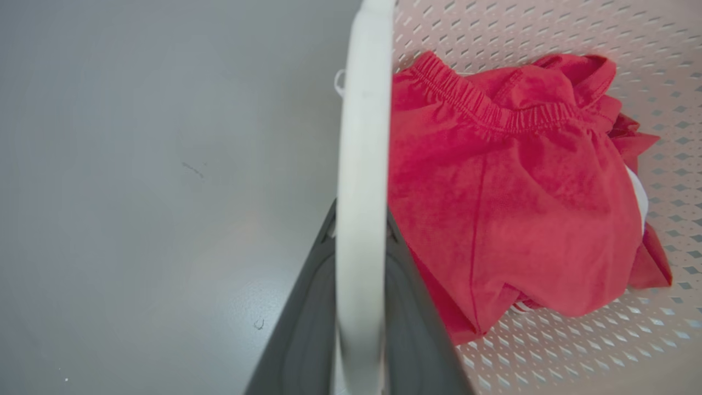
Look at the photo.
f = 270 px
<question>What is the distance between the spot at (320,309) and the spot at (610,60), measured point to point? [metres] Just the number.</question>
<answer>0.238</answer>
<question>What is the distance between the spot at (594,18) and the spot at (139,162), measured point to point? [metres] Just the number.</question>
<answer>0.305</answer>
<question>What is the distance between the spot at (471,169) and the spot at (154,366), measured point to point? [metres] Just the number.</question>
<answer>0.281</answer>
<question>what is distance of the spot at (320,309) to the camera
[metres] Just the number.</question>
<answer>0.061</answer>
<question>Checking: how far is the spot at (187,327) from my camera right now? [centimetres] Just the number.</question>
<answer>21.3</answer>
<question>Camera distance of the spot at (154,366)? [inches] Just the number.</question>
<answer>8.3</answer>
